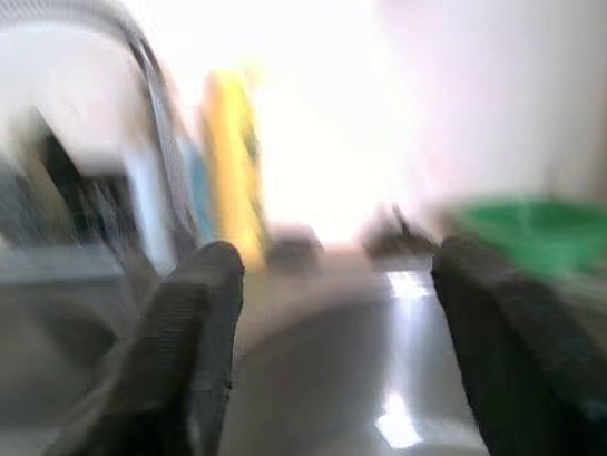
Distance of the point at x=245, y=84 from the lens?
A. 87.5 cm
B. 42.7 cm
B.
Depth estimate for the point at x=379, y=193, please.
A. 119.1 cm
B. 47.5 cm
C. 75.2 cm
B.
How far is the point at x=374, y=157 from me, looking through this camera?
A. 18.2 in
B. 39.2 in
A.
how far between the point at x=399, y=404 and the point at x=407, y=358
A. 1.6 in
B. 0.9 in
A.
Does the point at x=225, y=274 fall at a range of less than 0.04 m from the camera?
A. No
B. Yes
A.
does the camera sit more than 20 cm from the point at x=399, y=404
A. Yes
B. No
A.
